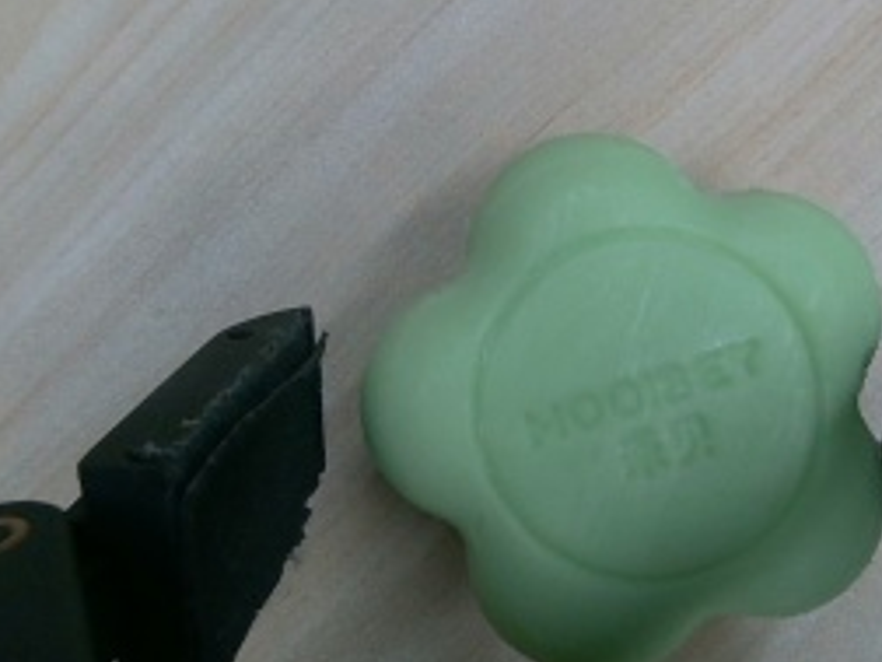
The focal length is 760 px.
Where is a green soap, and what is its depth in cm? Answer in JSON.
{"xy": [614, 418], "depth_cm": 8.3}
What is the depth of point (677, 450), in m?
0.08
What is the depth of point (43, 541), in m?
0.06
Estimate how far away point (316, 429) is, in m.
0.09
